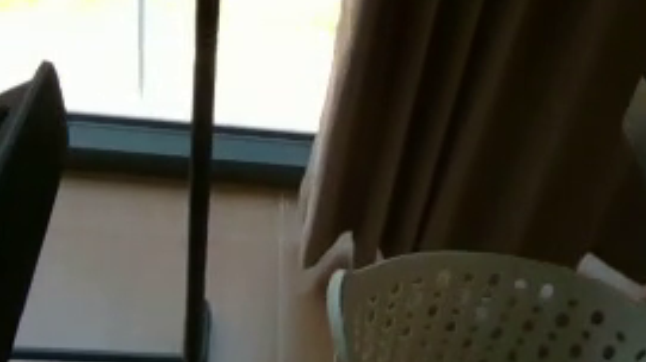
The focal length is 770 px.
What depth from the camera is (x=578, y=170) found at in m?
1.305

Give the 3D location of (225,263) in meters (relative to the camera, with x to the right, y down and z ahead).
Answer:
(-0.158, 0.132, 1.251)

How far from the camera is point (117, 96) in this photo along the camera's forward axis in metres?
1.466

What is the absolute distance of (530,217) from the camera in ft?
4.366

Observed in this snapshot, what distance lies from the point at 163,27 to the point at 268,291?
20.43 inches

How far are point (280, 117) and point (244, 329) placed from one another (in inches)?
19.28

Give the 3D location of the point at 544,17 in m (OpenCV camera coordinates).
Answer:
(0.302, -0.223, 1.052)

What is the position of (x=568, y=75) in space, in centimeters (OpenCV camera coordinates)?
(36.0, -15.6, 113.8)

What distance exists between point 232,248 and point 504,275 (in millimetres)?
440

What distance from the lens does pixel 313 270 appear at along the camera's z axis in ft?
4.163

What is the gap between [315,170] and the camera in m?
1.258

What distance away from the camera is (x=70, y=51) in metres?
1.398

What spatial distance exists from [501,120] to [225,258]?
0.485 m

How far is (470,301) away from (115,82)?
776 mm

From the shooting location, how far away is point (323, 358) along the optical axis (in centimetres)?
116.5

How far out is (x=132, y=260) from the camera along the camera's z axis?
121.5 centimetres

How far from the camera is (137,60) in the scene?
141.8cm
